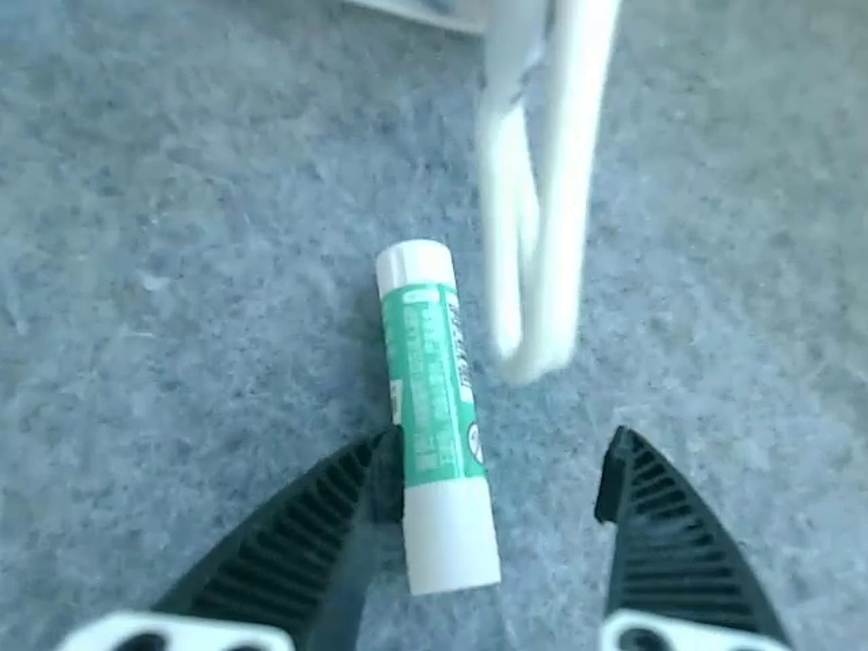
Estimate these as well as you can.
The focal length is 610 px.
- What's the end-to-end length of the green-and-white glue stick, in mm?
- 81 millimeters
- Before I do anything, I need to know how wide the green-and-white glue stick is. I need it in mm.
- 19 millimeters
- What distance is the green-and-white glue stick from the camera at, in mm?
- 138 millimeters
